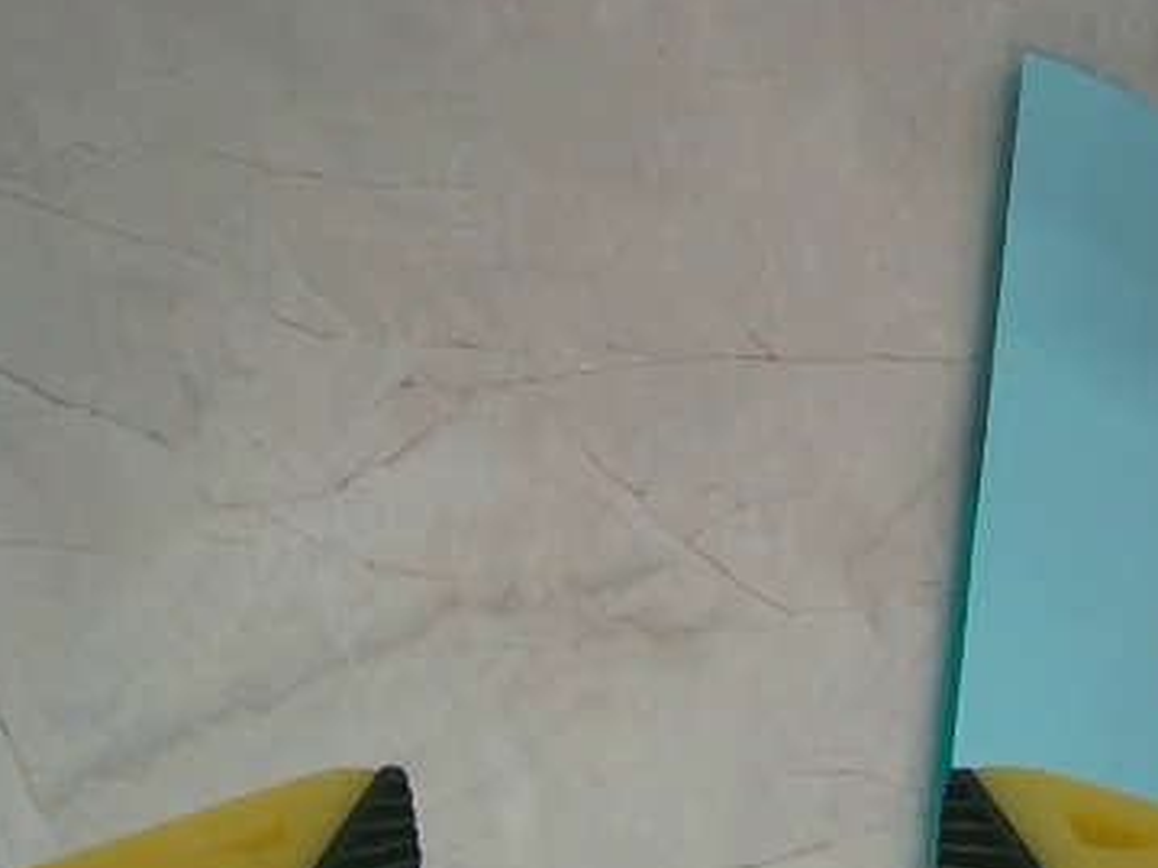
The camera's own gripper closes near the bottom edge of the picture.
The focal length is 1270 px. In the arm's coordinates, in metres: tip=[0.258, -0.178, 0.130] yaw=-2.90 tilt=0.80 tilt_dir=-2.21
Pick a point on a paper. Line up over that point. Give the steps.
Paper: pixel (1095, 450)
Where the gripper would land: (179, 612)
Gap right in the image ≈ 0.217 m
Gap up in the image ≈ 0.015 m
Image right, in the arm's axes = (cos(yaw), sin(yaw)) = (cos(-2.90), sin(-2.90)) = (-0.971, -0.239)
Image up, in the arm's axes = (-sin(yaw), cos(yaw)) = (0.239, -0.971)
Move = gap right · image right + gap up · image up = 0.217 · (-0.971, -0.239) + 0.015 · (0.239, -0.971) = (-0.207, -0.066) m
Target = tip + move = (0.258, -0.178) + (-0.207, -0.066) = (0.051, -0.244) m
Length of the move = √((-0.207)² + (-0.066)²) = 0.217 m
Lined up to begin with (within 0.02 m)? 0.217 ≥ 0.02, so no
